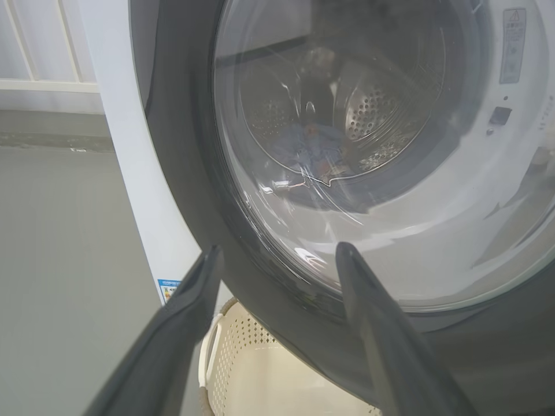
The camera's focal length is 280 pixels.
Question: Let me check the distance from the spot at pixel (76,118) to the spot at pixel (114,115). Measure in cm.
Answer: That's roughly 90.5 cm.

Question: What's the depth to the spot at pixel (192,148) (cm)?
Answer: It's about 31.8 cm away.

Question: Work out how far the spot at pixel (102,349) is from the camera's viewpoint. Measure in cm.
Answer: The depth is 53.3 cm.

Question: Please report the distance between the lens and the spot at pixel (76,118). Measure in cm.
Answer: About 103.8 cm.

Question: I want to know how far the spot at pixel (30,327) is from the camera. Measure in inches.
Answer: The depth is 21.9 in.

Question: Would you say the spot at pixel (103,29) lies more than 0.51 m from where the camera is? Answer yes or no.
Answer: No

